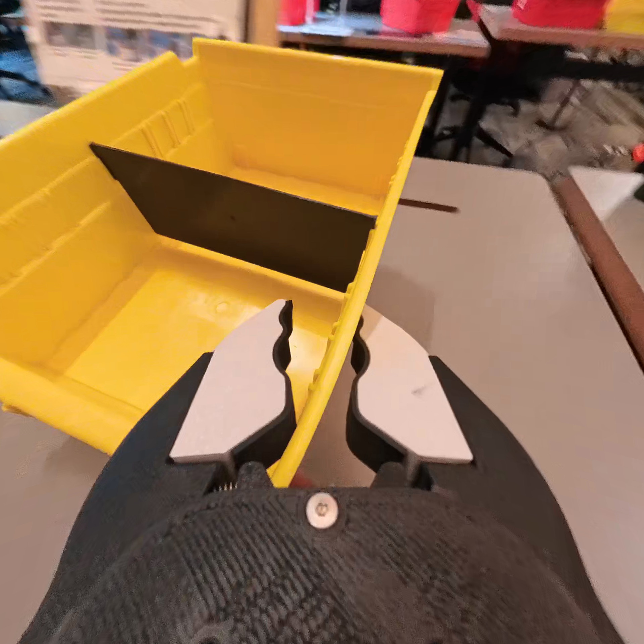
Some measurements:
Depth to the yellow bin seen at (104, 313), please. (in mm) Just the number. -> 206
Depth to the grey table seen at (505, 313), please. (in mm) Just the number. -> 289
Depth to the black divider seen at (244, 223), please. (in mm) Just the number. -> 185
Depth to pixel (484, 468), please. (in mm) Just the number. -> 61
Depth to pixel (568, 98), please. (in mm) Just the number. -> 2480
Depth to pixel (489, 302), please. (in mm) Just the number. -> 299
